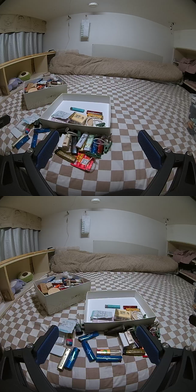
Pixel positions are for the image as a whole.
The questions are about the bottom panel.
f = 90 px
The distance between the camera and the silver lighter at (64,359) comes out to 21.4 centimetres.
As the crow flies, the gold lighter at (134,352) to the surface at (137,229) is 160.6 centimetres.
A string stretched from the silver lighter at (64,359) to the yellow pack at (122,315) would measure 28.5 centimetres.
The rolled beige duvet at (112,262) and the full shoe box at (67,300) are 84.5 centimetres apart.
From where the picture was taken, the shallow white box lid at (150,318) is about 33.8 centimetres away.
Behind the full shoe box at (67,300), at a greater camera distance, sits the surface at (55,227), by 56.3 centimetres.
Looking at the yellow pack at (122,315) and the teal lighter at (112,306), the camera sits closer to the yellow pack.
Along the camera's viewing axis, the rolled beige duvet at (112,262) is 111.6 centimetres out.
